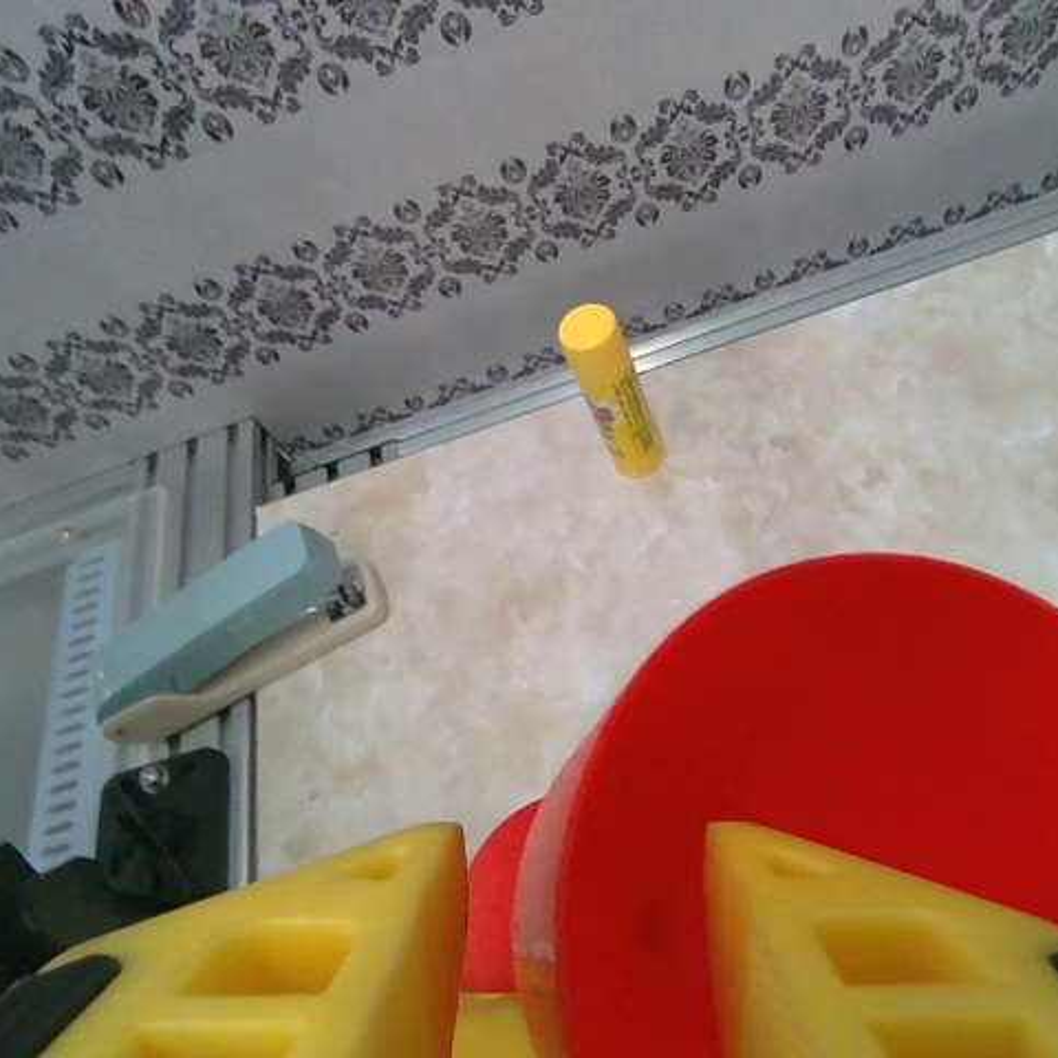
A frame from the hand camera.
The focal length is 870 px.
the pale blue stapler near 228,629 observed depth (millimeters): 413
the pale blue stapler near 228,629 length estimate (millimeters): 140
